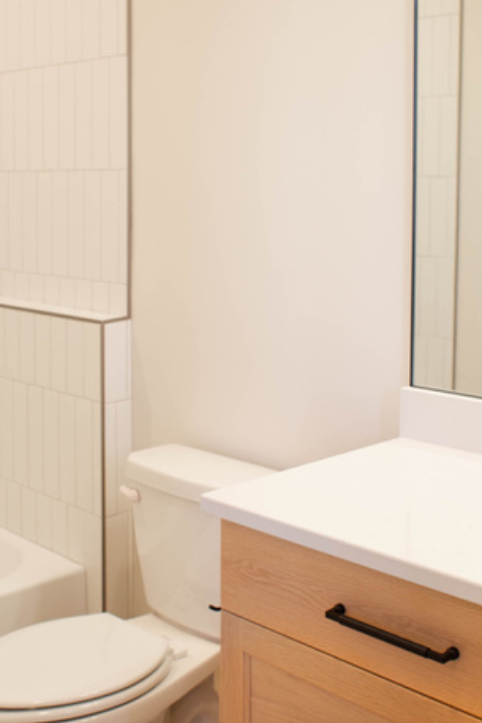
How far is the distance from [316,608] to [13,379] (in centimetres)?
152

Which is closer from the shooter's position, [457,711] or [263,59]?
[457,711]

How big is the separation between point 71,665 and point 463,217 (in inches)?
42.3

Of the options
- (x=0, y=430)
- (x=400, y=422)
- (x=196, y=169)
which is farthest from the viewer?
(x=0, y=430)

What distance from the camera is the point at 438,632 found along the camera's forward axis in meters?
1.20

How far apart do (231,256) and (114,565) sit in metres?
0.85

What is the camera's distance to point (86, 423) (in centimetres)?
245

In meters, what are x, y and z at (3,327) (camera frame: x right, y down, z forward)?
(-0.64, -0.09, 2.67)

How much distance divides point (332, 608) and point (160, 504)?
32.5 inches

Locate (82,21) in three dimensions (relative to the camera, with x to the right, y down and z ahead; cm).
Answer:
(-39, -85, 246)

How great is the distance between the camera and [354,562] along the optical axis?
128 cm

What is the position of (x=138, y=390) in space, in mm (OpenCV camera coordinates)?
(-255, 73, 2456)

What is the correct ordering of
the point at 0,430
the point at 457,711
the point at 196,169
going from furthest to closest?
1. the point at 0,430
2. the point at 196,169
3. the point at 457,711

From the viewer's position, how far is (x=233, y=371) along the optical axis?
87.4 inches

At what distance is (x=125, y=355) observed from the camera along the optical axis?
96.3 inches

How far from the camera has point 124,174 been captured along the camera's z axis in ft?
7.90

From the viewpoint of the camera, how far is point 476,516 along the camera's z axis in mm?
1389

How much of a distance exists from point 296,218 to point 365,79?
312 millimetres

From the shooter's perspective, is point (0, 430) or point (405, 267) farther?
point (0, 430)

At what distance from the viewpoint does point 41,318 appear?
2.54 metres

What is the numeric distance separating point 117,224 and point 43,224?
0.31m

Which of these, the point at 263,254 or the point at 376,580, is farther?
the point at 263,254

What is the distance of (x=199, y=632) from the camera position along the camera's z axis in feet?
6.76
